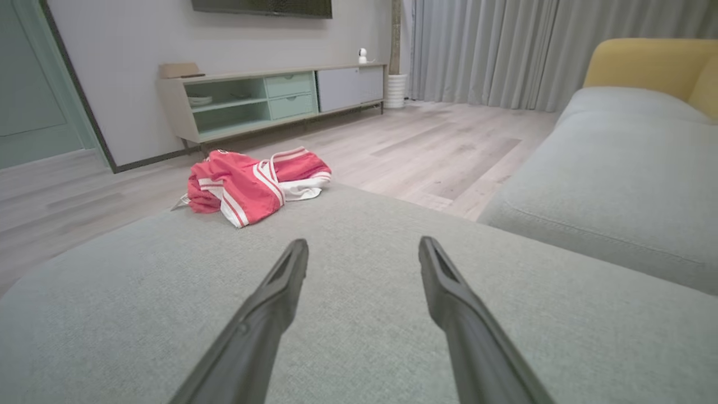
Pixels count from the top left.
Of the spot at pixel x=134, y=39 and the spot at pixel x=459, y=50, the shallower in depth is the spot at pixel x=134, y=39.
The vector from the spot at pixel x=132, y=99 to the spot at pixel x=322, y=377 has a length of 223 cm.
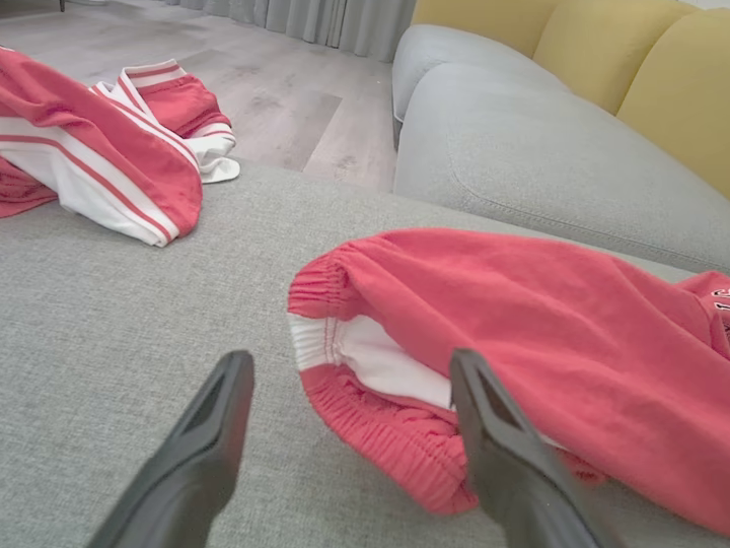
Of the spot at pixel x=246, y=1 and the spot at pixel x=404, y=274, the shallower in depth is the spot at pixel x=404, y=274.
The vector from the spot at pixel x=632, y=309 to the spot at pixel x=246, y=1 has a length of 382 cm.
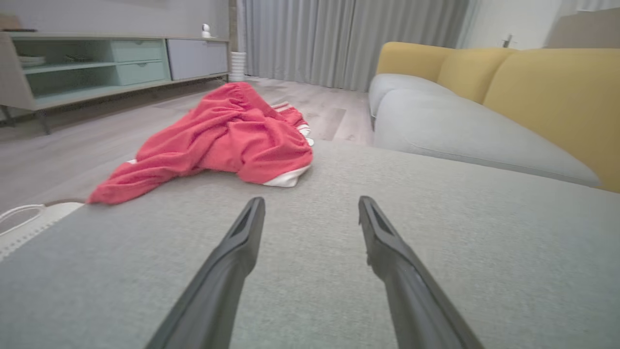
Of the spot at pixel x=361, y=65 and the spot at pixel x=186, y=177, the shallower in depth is the spot at pixel x=186, y=177.
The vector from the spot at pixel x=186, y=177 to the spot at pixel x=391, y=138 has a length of 66 cm.
